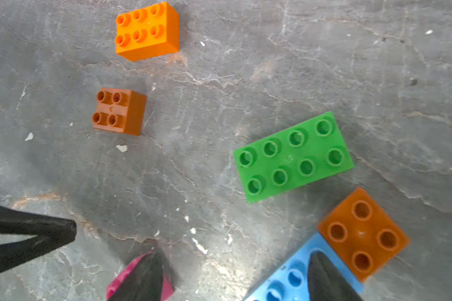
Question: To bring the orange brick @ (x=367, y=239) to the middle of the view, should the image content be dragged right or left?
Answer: Left.

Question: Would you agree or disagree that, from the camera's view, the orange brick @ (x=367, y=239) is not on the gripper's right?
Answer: Disagree.

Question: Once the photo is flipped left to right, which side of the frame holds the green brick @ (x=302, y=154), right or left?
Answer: Left.

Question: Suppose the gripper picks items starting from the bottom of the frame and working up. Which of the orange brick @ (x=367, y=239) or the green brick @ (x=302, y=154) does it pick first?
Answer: The orange brick.

